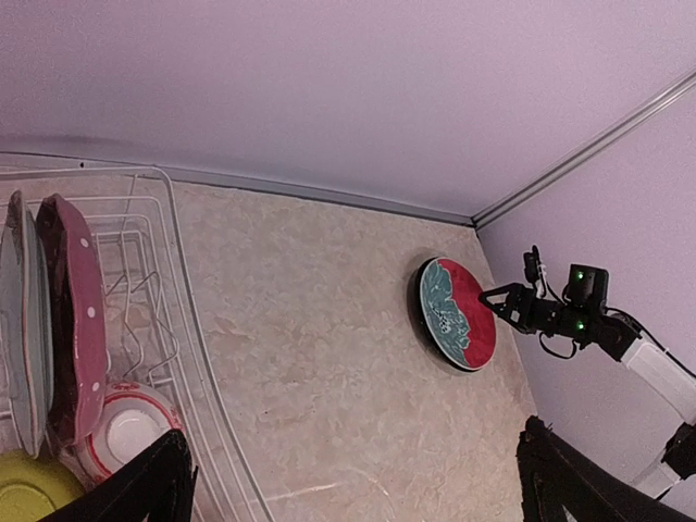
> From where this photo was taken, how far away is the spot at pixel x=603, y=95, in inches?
approx. 22.4 in
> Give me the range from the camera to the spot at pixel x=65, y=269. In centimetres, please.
approx. 18.4 cm
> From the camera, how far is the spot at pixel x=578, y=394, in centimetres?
approx. 74.7 cm
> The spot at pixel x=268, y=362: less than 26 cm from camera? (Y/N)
N
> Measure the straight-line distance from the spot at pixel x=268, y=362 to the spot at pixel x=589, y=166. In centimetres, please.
approx. 80.4 cm
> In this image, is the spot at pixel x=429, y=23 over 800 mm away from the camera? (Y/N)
N
